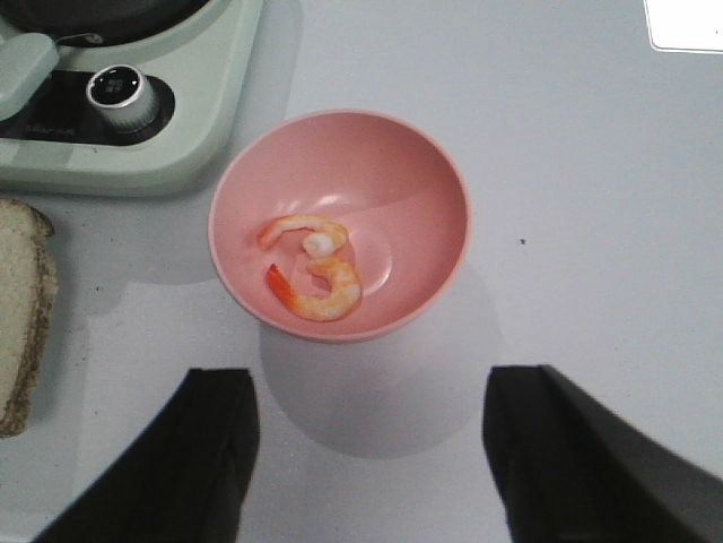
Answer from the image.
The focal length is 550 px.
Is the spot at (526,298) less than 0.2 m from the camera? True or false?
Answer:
false
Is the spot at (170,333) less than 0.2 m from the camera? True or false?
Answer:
false
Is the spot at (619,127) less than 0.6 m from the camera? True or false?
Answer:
true
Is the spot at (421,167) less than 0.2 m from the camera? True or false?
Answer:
false
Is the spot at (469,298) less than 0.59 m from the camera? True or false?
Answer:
true
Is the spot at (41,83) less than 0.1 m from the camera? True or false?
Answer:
false
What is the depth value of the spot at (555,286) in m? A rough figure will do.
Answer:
about 0.33 m
